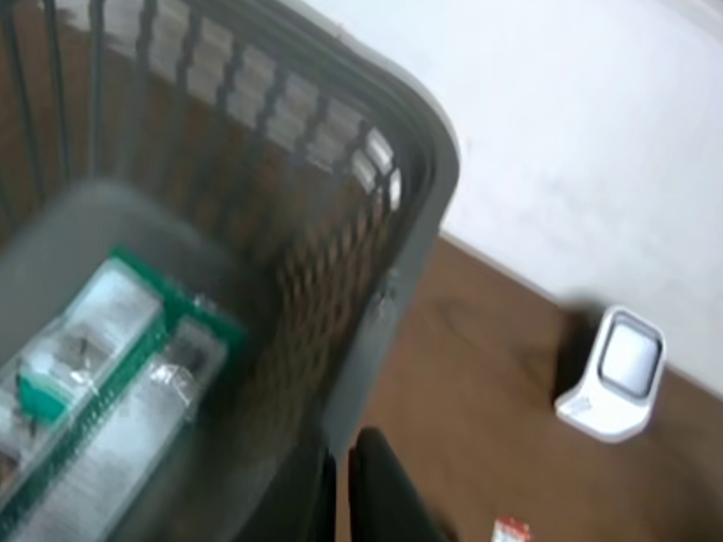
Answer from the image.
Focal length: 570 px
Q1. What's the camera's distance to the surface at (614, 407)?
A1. 63.7 centimeters

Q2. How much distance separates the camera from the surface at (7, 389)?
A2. 43.1 centimeters

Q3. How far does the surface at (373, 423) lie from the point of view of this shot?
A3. 57.0 centimeters

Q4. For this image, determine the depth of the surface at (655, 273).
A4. 67.3 centimeters

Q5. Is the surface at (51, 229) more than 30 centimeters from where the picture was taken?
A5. yes

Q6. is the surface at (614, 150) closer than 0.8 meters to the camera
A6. yes

